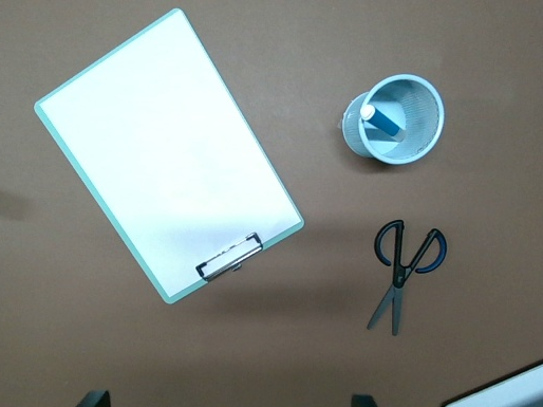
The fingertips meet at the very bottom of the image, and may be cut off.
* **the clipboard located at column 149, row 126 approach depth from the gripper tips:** 38 centimetres.
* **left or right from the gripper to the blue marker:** Right.
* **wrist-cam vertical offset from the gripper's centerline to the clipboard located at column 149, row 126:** Up: 18 centimetres.
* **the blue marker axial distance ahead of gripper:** 27 centimetres.
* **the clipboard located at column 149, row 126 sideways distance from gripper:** Left: 13 centimetres.
